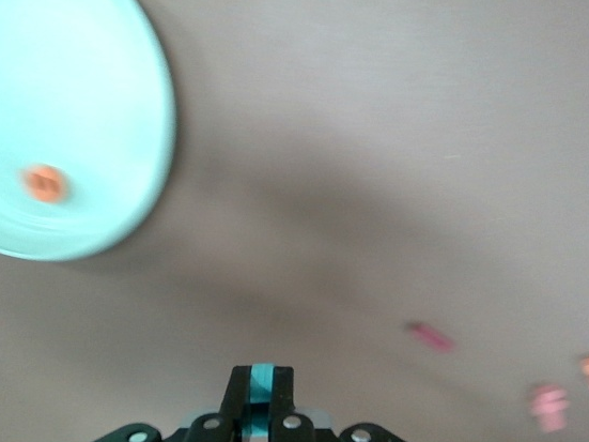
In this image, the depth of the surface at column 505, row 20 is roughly 0.232 m.
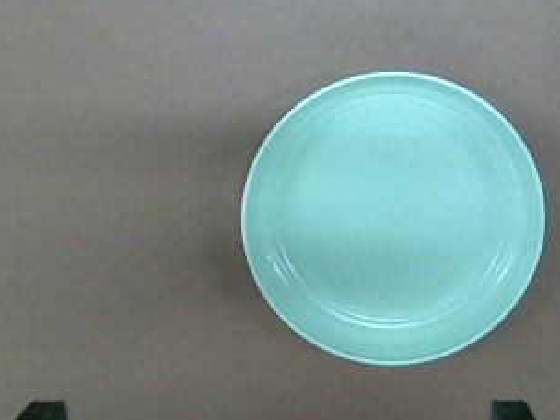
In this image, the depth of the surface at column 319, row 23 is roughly 0.459 m.
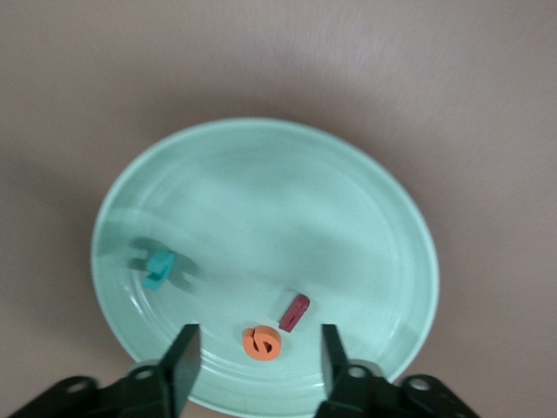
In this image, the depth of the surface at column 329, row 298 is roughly 0.214 m.
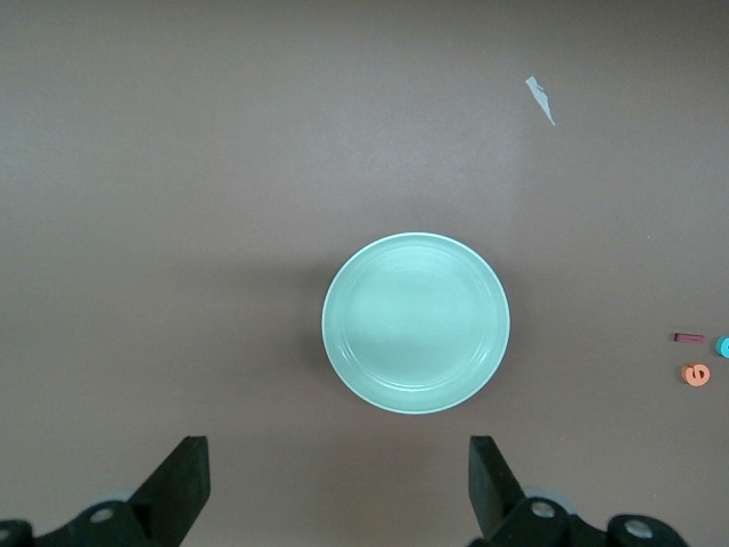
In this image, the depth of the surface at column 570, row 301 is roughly 0.480 m.
